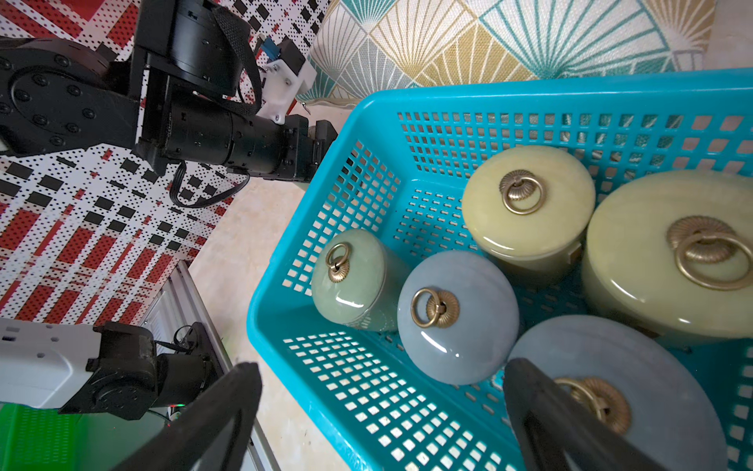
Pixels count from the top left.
1. Would the centre of the photo get closer to the basket @ (636,125) if the basket @ (636,125) were nudged slightly leftward?
A. yes B. no
A
2. If this photo were mirrored left to right, would the olive canister @ (529,197) end up on the left half?
A. yes B. no
A
3. Suppose someone pokes the olive canister @ (529,197) so it slides left in the picture; does it go away from the centre or toward the centre of the frame?
A. toward the centre B. away from the centre
A
4. Turned upside down by a half turn, would the image show the basket @ (636,125) in its left half?
A. yes B. no
A
